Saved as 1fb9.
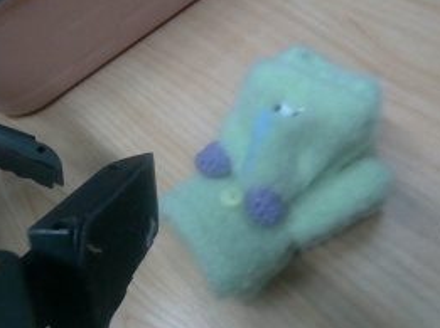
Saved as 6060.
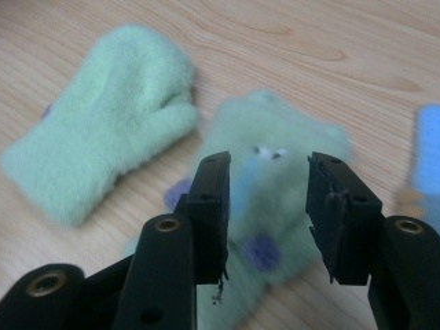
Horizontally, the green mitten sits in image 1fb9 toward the right.
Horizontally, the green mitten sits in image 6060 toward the left.
